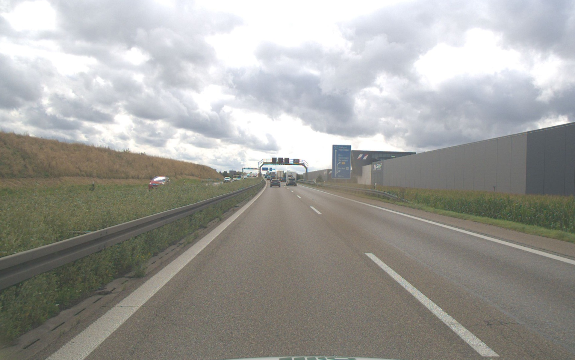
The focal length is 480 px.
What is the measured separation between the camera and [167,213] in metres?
11.1

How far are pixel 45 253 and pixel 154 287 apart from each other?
1.92m

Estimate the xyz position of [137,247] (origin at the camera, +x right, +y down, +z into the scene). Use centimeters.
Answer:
(-273, 120, 856)

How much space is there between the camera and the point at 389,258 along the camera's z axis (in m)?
9.63

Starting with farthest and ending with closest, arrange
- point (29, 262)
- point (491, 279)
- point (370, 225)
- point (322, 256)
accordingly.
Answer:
point (370, 225) → point (322, 256) → point (491, 279) → point (29, 262)

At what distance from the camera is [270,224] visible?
16.8 m

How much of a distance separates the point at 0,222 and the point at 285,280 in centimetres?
389

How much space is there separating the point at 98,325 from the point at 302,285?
9.71ft

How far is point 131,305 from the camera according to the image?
593cm

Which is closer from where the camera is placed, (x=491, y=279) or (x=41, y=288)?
(x=41, y=288)

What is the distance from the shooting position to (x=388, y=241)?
12.3m

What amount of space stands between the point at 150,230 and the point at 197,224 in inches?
210

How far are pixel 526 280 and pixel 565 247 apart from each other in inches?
207

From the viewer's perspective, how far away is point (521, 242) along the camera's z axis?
12.4 m

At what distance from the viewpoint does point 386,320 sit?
535cm

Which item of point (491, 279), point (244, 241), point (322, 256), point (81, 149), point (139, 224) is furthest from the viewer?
point (81, 149)

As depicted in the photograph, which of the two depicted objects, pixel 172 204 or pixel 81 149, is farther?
pixel 81 149

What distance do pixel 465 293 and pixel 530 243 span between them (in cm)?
676

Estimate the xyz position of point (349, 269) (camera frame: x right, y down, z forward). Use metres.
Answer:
(0.99, 1.52, 8.36)

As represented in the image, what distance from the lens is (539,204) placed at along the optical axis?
93.6 ft

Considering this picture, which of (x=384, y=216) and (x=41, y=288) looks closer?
(x=41, y=288)

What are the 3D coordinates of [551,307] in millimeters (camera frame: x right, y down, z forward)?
(3198, 1537, 5972)

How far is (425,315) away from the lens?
5.65 meters
